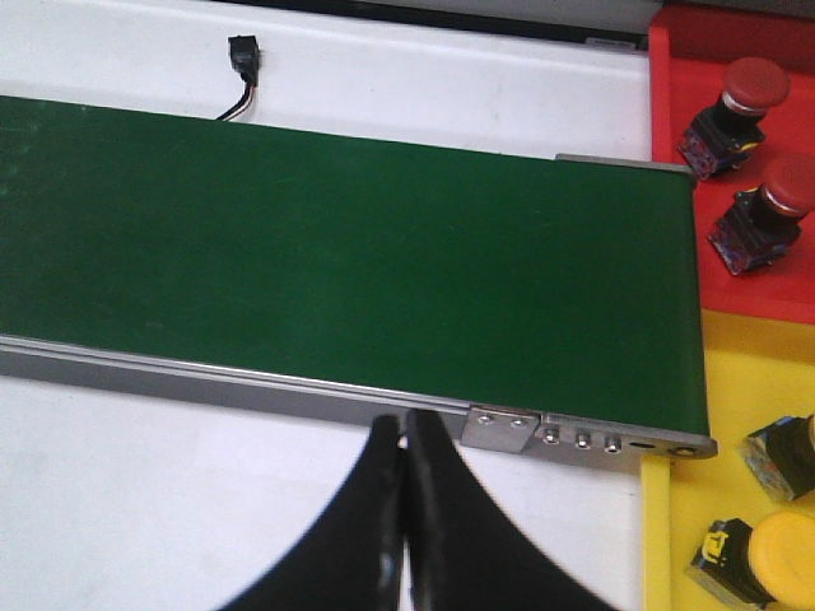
Input: From the camera's view, to which side is the red mushroom-head button at column 757, row 82 displaced from the gripper, left or right?
Output: Right.
Input: As seen from the camera, a string stretched from the yellow button at column 782, row 540 to the gripper would run in which direction, right or left?
Output: Left.
Input: Suppose the image is mirrored across its vertical midline. Is the yellow button at column 782, row 540 then left or right of centre?
Output: Left.
Input: Suppose the yellow tray at column 759, row 359 gets flicked horizontally so it leaves the picture as soon as possible. Does it go right or left?
Output: Right.
Input: What sign is the red mushroom-head button at column 757, row 82's horizontal offset from centre if rightward counts as positive, positive or negative?
Output: Positive.
Input: Suppose a haze effect is added that grows stronger toward the bottom of the picture; which of the yellow button at column 782, row 540 or the red mushroom-head button at column 757, row 82 looks hazier?
Output: The yellow button.
